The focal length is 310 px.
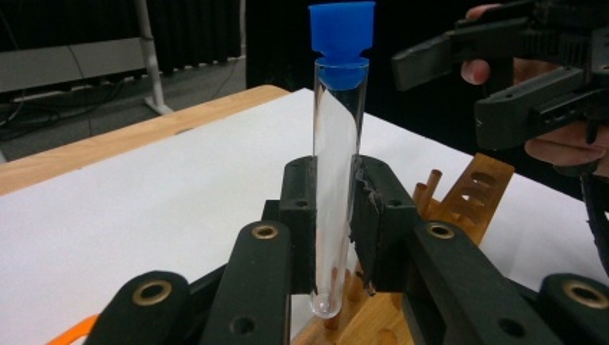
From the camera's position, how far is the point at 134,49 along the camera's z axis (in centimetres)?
155.8

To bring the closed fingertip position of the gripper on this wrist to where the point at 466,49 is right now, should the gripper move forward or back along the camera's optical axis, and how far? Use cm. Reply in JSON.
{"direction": "forward", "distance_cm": 9.3}

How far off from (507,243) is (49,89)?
2242mm

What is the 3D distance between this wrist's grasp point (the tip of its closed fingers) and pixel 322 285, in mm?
32

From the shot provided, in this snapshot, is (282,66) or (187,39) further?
(187,39)

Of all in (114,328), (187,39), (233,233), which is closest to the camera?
(114,328)

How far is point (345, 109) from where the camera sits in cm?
7.3

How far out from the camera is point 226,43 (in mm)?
2469

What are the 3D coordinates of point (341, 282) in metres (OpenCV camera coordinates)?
(0.012, 0.035, 0.101)

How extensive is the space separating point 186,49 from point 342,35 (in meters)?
2.478

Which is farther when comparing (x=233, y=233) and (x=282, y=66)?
(x=282, y=66)

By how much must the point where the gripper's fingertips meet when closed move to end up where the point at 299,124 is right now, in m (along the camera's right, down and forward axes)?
(-0.018, -0.084, 0.378)

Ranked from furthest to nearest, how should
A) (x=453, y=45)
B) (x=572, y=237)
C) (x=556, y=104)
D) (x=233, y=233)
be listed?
(x=572, y=237), (x=233, y=233), (x=453, y=45), (x=556, y=104)

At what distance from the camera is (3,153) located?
1342 millimetres

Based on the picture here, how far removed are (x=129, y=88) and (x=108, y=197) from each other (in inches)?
77.58

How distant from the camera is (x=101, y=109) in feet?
5.675

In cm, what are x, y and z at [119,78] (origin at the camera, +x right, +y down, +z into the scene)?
(-118.4, -60.7, 198.3)

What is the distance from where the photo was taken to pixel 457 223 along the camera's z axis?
8.58 inches

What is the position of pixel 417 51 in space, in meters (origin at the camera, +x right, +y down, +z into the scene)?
(0.076, -0.083, 0.211)

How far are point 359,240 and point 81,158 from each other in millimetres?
435

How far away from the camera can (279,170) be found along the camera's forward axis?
1.274 ft

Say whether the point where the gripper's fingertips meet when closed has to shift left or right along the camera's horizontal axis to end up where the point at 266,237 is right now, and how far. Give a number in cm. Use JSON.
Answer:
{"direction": "left", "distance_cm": 1.8}

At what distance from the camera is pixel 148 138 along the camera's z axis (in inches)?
17.77

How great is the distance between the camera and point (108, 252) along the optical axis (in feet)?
0.876

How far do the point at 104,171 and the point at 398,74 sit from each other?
12.99 inches

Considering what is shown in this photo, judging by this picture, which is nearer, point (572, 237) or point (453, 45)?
point (453, 45)

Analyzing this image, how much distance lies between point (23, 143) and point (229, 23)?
5.190ft
